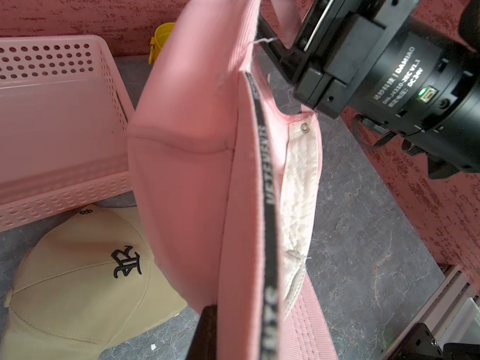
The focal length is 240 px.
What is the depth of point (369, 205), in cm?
58.4
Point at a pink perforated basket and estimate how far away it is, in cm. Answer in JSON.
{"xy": [7, 115], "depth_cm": 38.7}
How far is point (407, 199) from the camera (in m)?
0.647
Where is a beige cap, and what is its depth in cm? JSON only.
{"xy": [90, 293], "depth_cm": 26.5}
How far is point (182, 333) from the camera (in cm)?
35.1
